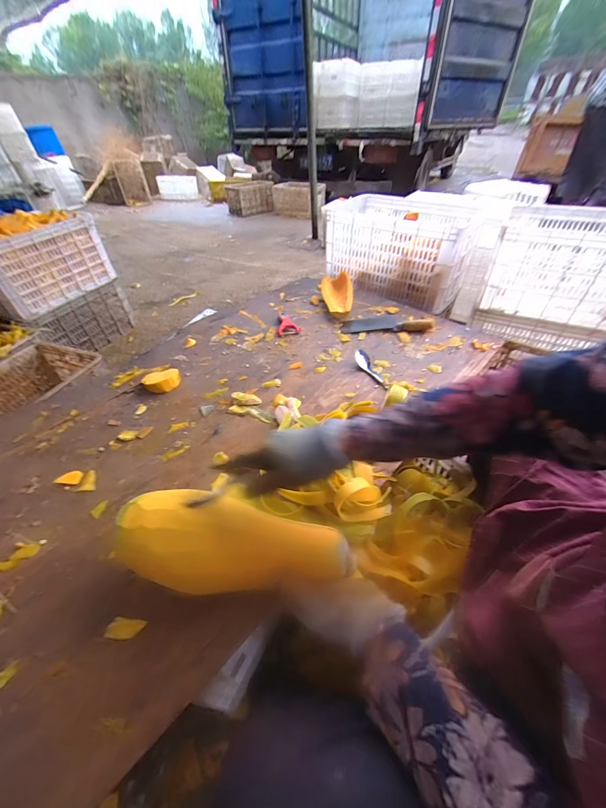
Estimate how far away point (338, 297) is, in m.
1.006
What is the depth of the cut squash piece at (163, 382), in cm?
77.2
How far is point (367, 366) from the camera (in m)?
0.780
